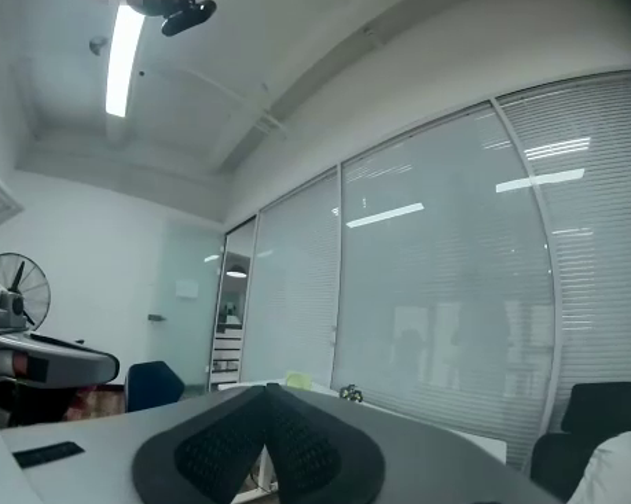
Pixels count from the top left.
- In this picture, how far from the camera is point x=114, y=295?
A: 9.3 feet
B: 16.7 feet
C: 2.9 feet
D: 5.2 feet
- D
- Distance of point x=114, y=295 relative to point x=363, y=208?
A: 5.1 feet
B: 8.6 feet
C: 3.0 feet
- B
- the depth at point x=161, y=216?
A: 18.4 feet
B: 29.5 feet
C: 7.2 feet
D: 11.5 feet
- C
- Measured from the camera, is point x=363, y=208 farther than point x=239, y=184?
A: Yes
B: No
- B
